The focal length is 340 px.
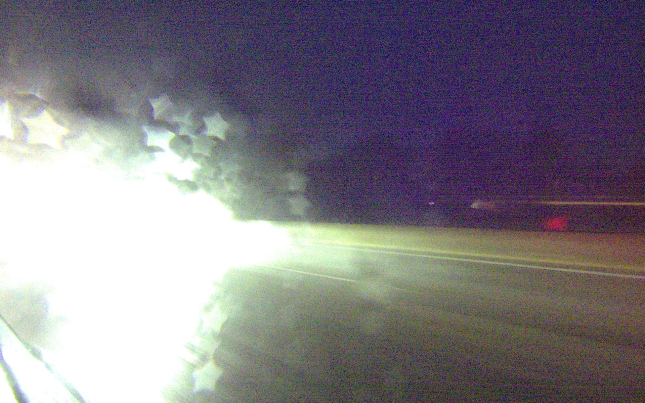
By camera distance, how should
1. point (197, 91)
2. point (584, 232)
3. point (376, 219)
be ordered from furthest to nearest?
point (376, 219) > point (584, 232) > point (197, 91)

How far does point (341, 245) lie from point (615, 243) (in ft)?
26.4

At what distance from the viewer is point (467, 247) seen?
1023 cm

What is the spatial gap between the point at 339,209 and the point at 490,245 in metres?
5.76

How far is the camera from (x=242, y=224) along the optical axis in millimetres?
17960

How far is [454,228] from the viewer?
1062 cm

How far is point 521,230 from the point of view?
937 centimetres

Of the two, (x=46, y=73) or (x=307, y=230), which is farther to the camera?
(x=307, y=230)

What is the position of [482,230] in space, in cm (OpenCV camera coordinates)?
(496, 88, 1004)

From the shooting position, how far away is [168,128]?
2.12m

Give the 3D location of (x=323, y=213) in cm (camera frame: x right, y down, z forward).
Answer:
(24, 54, 1430)

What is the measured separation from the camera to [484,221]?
399 inches

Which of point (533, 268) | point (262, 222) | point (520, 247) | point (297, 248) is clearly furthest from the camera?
point (262, 222)

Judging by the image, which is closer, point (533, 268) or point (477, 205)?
point (533, 268)

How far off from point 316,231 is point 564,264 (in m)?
8.53

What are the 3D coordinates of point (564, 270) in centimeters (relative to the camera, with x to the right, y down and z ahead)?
(558, 155, 756)

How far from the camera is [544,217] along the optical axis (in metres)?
37.9

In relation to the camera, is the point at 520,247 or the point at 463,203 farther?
the point at 463,203

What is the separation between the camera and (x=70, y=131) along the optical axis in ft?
4.11

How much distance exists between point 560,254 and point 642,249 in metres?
1.54

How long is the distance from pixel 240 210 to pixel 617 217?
187ft

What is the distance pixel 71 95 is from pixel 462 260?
373 inches

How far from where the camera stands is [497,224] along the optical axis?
9867 mm
